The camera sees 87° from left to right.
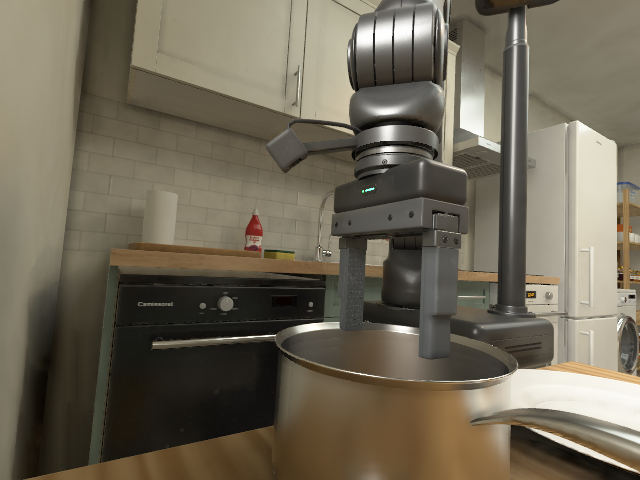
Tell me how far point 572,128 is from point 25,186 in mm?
2544

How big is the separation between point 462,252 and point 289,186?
4.751ft

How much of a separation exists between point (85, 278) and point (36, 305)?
0.431m

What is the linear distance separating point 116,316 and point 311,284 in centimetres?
54.8

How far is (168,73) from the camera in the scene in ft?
3.725

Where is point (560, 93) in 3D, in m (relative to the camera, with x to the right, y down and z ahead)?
(2.144, -1.306, 3.010)

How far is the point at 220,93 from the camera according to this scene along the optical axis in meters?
1.231

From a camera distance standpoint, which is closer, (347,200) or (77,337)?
(347,200)

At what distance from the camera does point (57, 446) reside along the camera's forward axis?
3.971 ft

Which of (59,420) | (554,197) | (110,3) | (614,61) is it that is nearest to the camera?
(59,420)

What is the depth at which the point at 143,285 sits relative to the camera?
84.4 centimetres

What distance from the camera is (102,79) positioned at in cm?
131.8

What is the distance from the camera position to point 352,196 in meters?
0.285

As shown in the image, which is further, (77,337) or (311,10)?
(311,10)

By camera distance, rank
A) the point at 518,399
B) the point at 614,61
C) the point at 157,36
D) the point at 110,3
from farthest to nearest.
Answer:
the point at 614,61 → the point at 110,3 → the point at 157,36 → the point at 518,399

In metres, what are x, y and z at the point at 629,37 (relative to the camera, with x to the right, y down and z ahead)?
(2.084, -1.364, 2.274)

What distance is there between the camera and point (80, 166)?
1.270 m

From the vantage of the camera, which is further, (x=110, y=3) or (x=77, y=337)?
(x=110, y=3)

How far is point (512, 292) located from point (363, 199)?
57.2 centimetres

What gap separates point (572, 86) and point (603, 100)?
47.2 centimetres

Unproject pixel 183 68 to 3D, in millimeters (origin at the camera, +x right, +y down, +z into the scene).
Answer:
(-470, -590, 1161)

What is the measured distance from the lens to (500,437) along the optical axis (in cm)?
19.9

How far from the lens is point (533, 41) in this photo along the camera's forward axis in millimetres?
2367
